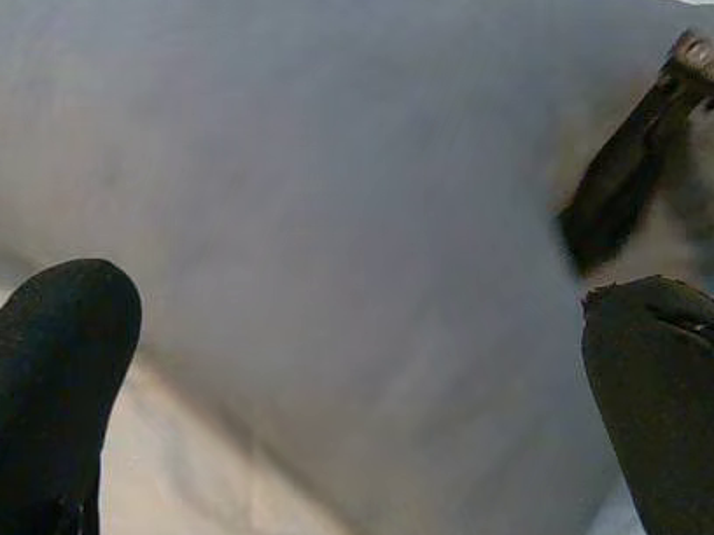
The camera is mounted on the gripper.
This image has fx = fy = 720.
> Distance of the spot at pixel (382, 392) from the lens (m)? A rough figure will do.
It's about 0.23 metres away.
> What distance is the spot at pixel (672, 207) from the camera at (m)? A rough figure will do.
The camera is 0.27 metres from the spot at pixel (672, 207).
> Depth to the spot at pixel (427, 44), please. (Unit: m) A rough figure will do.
I'd estimate 0.26 metres.
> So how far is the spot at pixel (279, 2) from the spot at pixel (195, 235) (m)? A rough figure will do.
It comes to 0.10 metres.
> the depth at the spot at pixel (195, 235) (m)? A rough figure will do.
The camera is 0.27 metres from the spot at pixel (195, 235).
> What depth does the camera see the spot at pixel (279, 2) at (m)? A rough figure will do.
It's roughly 0.27 metres from the lens.
